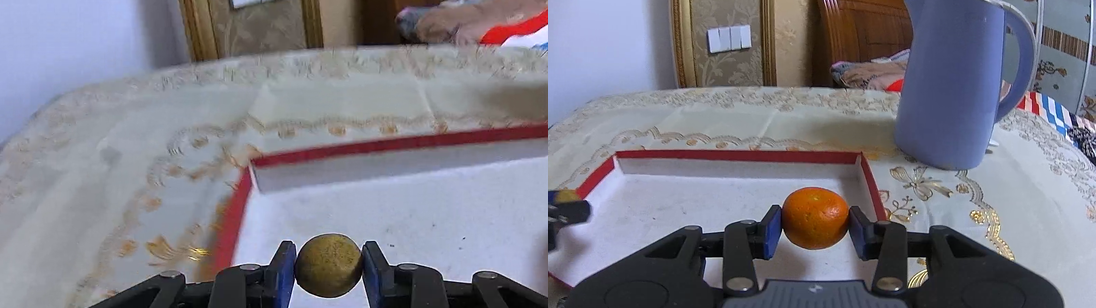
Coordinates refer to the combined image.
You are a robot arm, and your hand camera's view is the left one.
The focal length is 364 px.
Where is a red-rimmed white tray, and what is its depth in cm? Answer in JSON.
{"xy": [409, 142], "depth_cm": 28.7}
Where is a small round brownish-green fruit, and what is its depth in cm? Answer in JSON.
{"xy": [330, 266], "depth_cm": 13.5}
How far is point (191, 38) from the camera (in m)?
0.797
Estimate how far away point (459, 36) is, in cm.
95.5
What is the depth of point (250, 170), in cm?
27.5
